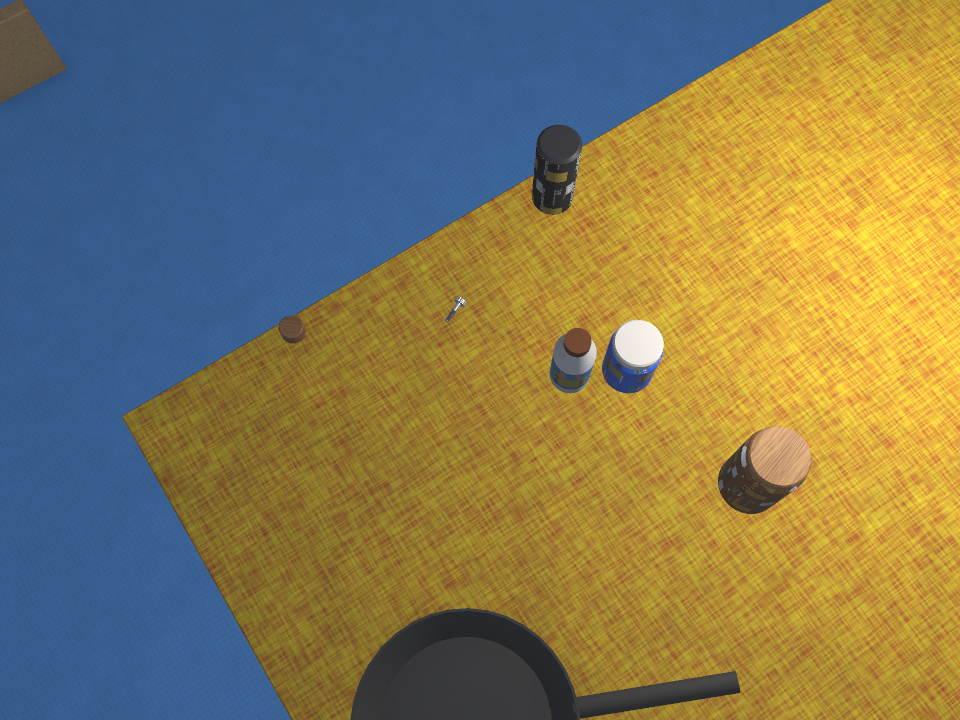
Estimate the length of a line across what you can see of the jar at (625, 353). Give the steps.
Actual size ≈ 5.8 cm
Endpoints: (609, 345), (656, 368)
Apparent size = √((656 - 609)² + (368 - 345)²) = 52 px
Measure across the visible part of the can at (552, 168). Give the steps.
Actual size ≈ 5.1 cm
Endpoints: (534, 167), (577, 171)
Apparent size = √((577 - 534)² + (171 - 167)²) = 43 px
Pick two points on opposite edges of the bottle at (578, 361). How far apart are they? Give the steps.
Actual size ≈ 4.6 cm
Endpoints: (553, 356), (593, 364)
Apparent size = √((593 - 553)² + (364 - 356)²) = 41 px
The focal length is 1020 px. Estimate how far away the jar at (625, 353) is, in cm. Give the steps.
Depth = focal length · actual size / apparent size = 1020 · 5.8 / 52 = 113.8 cm
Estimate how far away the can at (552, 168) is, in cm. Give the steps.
Depth = focal length · actual size / apparent size = 1020 · 5.1 / 43 = 121.0 cm
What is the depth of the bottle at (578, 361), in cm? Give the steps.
Depth = focal length · actual size / apparent size = 1020 · 4.6 / 41 = 114.4 cm
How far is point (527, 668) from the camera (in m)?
1.12
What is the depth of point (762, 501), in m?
1.10
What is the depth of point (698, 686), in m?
1.05
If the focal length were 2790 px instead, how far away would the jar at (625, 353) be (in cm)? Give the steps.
Depth = focal length · actual size / apparent size = 2790 · 5.8 / 52 = 311.2 cm
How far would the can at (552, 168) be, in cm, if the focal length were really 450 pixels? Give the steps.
Depth = focal length · actual size / apparent size = 450 · 5.1 / 43 = 53.4 cm
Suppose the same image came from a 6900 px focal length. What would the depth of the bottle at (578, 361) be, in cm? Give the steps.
Depth = focal length · actual size / apparent size = 6900 · 4.6 / 41 = 774.1 cm
